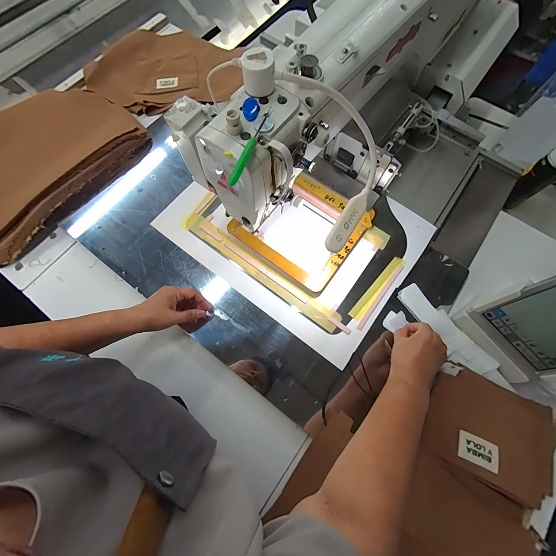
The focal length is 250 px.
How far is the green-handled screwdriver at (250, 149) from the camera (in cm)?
29.2
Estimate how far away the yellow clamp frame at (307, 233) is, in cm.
53.9
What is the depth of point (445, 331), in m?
0.493
